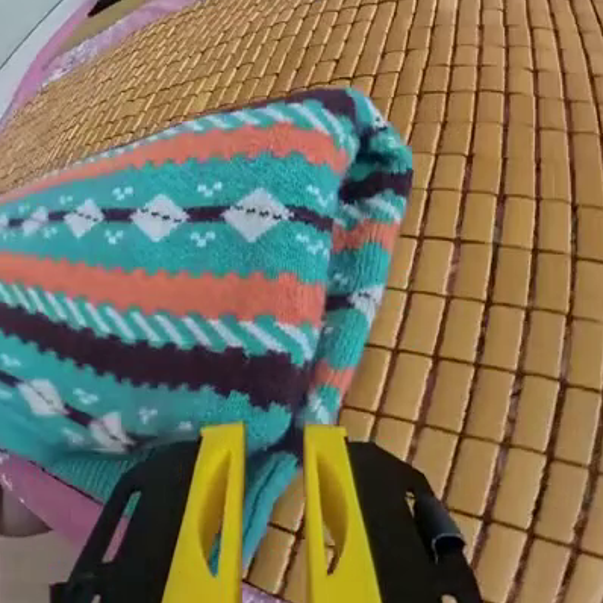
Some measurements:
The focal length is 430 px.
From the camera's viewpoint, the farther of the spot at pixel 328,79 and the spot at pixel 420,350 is the spot at pixel 328,79.
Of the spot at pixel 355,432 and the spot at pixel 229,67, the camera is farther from the spot at pixel 229,67.
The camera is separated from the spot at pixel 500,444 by 20 cm.
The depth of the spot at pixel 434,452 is 21 cm.
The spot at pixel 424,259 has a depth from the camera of 27 cm.
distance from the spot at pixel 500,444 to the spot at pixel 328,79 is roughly 37 cm
